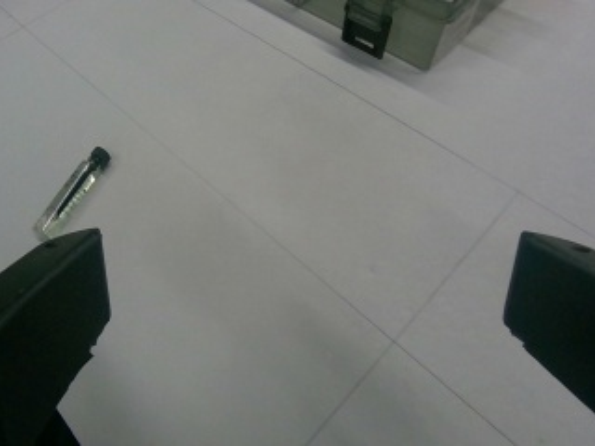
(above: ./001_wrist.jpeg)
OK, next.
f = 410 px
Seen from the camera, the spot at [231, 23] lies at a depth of 10.0 inches.
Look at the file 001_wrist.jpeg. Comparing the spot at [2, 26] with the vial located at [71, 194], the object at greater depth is the spot at [2, 26].
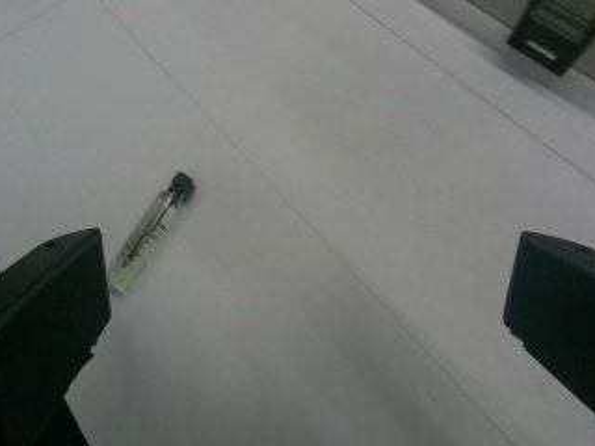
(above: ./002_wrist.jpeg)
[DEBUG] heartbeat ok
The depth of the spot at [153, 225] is 6.1 inches.
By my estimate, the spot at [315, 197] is 6.5 inches from the camera.
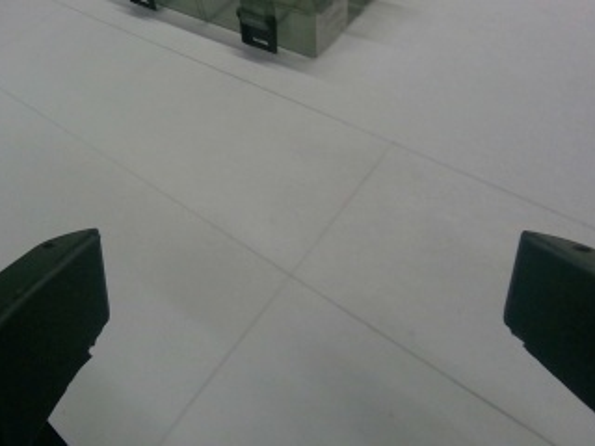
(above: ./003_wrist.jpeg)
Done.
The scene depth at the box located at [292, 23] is 9.5 inches.
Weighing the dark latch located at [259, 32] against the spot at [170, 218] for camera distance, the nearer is the spot at [170, 218].
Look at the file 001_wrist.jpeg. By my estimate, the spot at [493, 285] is 6.8 inches from the camera.
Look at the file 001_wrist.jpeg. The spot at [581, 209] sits 7.4 inches from the camera.
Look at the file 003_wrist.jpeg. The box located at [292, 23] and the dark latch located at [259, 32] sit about 0.9 inches from each other.
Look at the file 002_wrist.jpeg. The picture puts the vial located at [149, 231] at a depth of 6.1 inches.
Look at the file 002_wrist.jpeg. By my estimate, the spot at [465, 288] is 5.9 inches from the camera.
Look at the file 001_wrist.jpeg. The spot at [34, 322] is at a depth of 2.4 inches.
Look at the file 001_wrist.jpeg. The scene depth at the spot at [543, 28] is 9.6 inches.
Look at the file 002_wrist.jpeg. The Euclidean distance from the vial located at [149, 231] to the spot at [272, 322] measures 2.3 inches.
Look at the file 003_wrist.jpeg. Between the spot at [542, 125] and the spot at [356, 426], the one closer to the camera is the spot at [356, 426].
